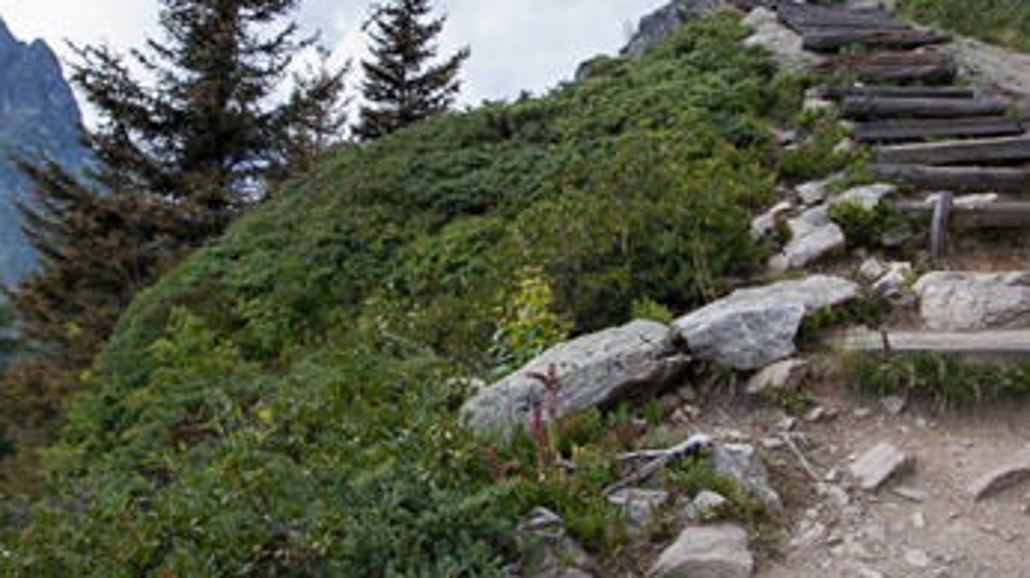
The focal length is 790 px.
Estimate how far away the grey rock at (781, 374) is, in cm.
453.5
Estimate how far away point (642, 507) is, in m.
3.586
